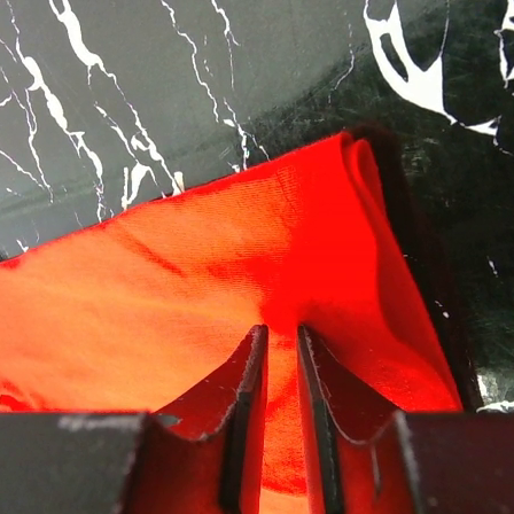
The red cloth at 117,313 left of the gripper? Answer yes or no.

yes

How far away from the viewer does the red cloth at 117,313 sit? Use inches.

approximately 8.2 inches

